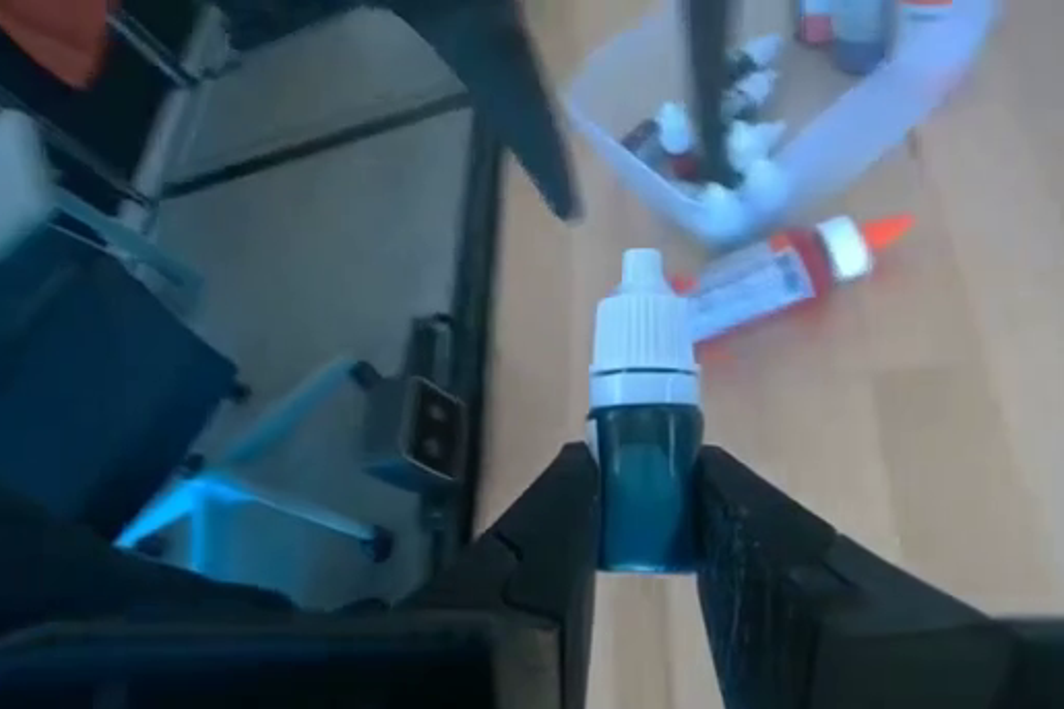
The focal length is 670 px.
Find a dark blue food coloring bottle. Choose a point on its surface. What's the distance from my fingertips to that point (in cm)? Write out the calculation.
Where the fingertips would meet: pixel (651, 485), depth ≈ 10.9 cm
Dark blue food coloring bottle: pixel (645, 466), depth ≈ 10.1 cm
Forward = object depth - fingertip depth = 10.1 - 10.9 = -0.8 cm
Right of the fingertips ≈ -0.2 cm
Down from the fingertips ≈ -0.4 cm
Total distance = √(forward² + right² + down²) = √((-0.8)² + (-0.2)² + (-0.4)²) = 0.9 cm
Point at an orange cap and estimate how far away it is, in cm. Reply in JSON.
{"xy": [883, 232], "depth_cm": 29.7}
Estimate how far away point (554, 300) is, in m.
0.37
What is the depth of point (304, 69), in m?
2.18
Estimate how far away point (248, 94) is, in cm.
224.6
